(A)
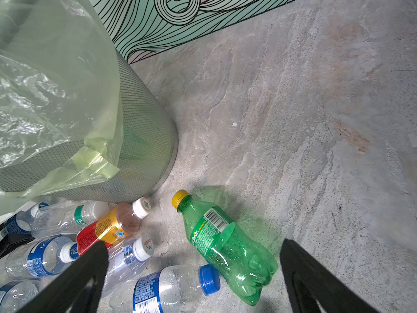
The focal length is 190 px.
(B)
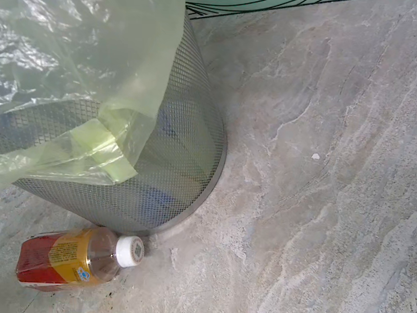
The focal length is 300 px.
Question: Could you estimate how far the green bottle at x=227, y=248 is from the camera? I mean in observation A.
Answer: Its depth is about 231 mm.

